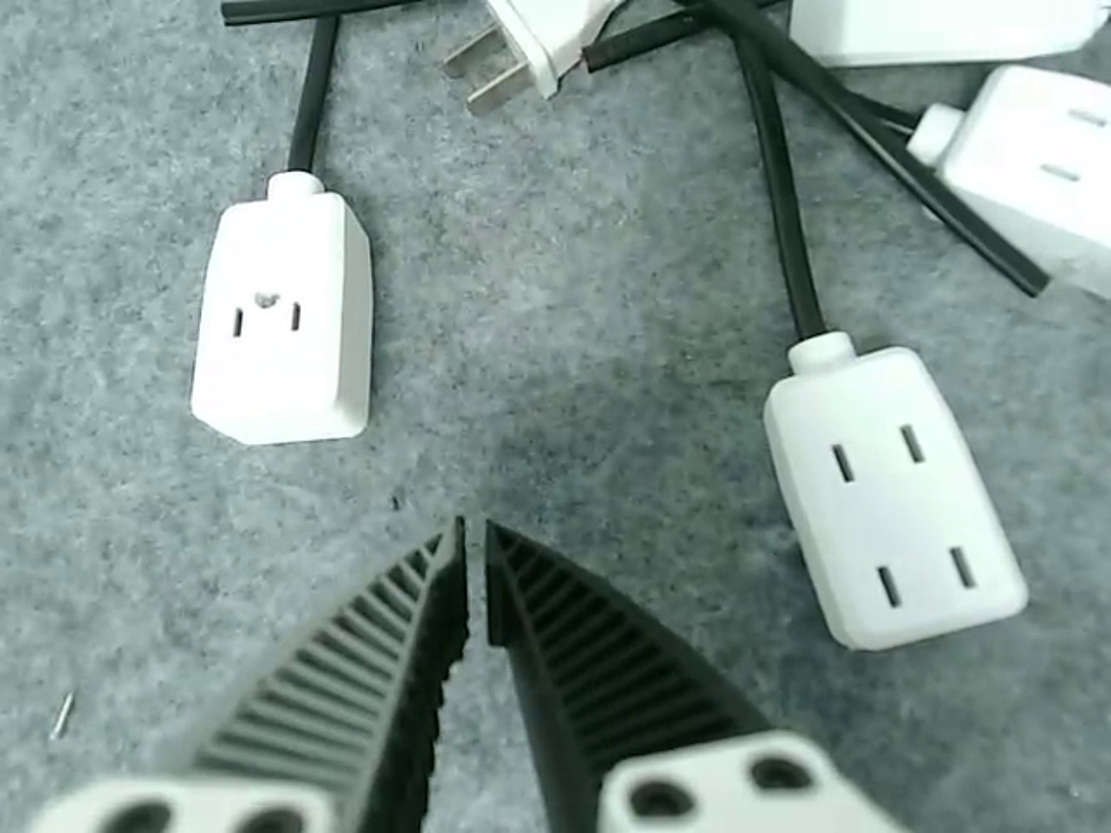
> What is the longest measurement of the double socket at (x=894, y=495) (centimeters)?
Around 5.6 centimetres long.
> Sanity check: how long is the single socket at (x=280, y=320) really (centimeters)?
Around 5.8 centimetres, longest side.
